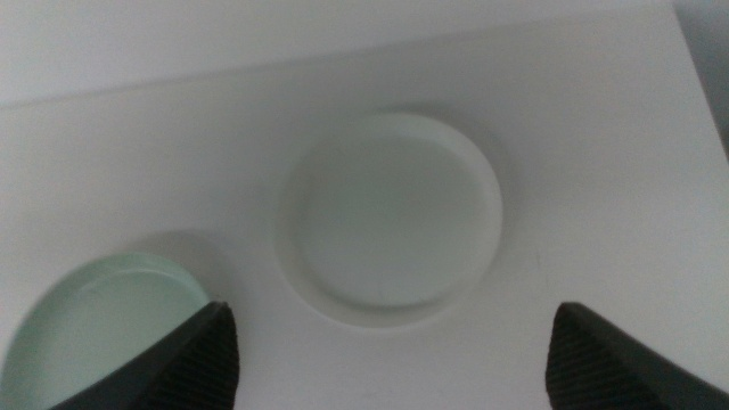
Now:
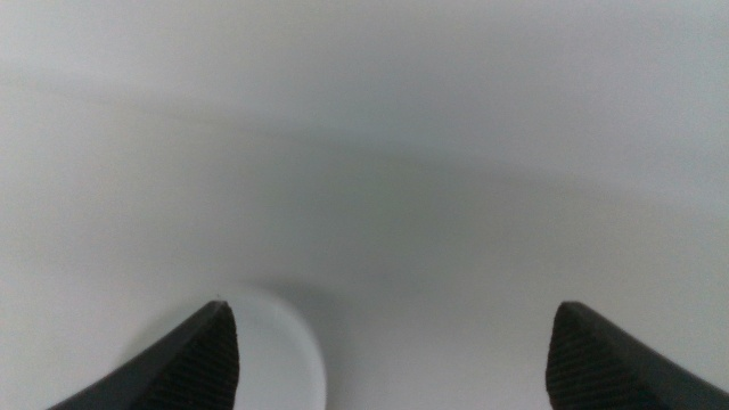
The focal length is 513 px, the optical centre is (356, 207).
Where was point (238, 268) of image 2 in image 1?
[120, 239]
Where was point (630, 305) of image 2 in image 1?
[508, 140]
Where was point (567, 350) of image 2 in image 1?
on the gripper
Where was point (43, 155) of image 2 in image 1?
out of view
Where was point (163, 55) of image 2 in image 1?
out of view
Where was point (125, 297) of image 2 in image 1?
[22, 303]
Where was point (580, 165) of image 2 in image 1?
[428, 18]
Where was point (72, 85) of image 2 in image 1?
out of view
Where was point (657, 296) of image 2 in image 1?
[534, 122]
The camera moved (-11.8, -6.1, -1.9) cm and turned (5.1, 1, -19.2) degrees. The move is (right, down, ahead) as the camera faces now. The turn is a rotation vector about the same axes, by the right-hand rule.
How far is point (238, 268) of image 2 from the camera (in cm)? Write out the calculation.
Same point in image 1: (120, 239)
Lens distortion: small
Without the rotation = (120, 239) rotated by (-5.1, -1, 19.2) degrees = (104, 203)
Parallax in x = 104 - 238 = -134 px
Pixels from centre = 104 - 356 = -252 px
Depth = (focal length * move right - pixels from centre * move ahead) / parallax = (513 * (-11.8) - (-252) * (-1.9)) / (-134) = (-6053.4 - 478.8) / (-134) = -6532.2 / (-134) = 48.7 cm
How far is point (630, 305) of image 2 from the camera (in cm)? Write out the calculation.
Same point in image 1: (508, 140)
Lens distortion: small
Without the rotation = (508, 140) rotated by (-5.1, -1, 19.2) degrees = (504, 237)
Parallax in x = 504 - 630 = -126 px
Pixels from centre = 504 - 356 = 148 px
Depth = (focal length * move right - pixels from centre * move ahead) / parallax = (513 * (-11.8) - 148 * (-1.9)) / (-126) = (-6053.4 - (-281.2)) / (-126) = -5772.2 / (-126) = 45.8 cm
